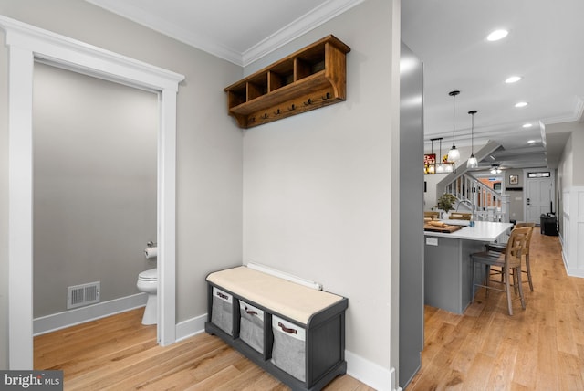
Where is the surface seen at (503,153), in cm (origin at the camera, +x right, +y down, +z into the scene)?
(632, -127, 845)

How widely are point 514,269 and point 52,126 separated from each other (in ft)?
17.1

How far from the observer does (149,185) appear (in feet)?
10.6

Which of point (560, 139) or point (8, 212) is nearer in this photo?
point (8, 212)

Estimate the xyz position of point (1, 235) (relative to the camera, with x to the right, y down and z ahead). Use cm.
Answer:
(-169, 23, 164)

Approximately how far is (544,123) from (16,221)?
282 inches

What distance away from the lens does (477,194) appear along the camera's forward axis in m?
7.32

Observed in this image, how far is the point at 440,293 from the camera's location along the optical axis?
3.18 meters

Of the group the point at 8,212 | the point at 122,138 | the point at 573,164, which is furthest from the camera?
the point at 573,164

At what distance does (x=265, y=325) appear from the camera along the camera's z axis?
1.95 metres

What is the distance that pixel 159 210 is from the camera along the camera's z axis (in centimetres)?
231

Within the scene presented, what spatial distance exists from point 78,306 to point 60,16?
2.47 metres

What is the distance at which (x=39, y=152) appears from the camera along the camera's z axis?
2.57 meters

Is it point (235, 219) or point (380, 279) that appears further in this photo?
point (235, 219)

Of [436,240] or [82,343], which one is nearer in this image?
[82,343]

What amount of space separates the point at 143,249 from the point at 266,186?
1.73 m

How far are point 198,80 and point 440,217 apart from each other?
14.5 feet

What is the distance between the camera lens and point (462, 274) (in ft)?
10.00

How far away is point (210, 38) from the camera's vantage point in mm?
2475

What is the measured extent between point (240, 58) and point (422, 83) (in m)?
1.69

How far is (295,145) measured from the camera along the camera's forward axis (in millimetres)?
2336

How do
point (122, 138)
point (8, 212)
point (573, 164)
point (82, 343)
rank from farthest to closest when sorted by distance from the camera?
point (573, 164), point (122, 138), point (82, 343), point (8, 212)

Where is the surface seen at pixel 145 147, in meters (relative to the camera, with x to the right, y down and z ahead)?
(-1.67, -0.55, 3.22)
